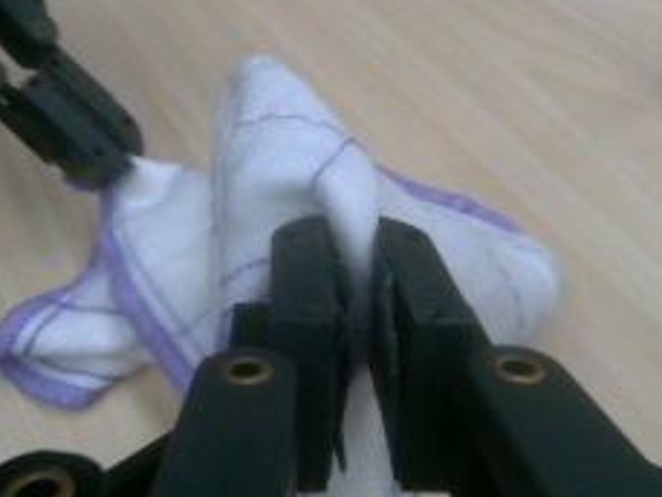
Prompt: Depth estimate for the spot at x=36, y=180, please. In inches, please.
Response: Looks like 8.9 inches.

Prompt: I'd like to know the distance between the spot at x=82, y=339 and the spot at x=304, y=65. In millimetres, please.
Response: Roughly 150 millimetres in a straight line.

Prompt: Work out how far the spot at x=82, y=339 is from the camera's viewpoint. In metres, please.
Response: Looks like 0.179 metres.

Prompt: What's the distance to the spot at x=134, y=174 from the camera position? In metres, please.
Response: Roughly 0.197 metres.

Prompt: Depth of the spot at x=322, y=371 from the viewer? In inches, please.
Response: I'd say 3.0 inches.

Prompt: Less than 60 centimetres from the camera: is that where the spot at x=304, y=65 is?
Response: Yes.

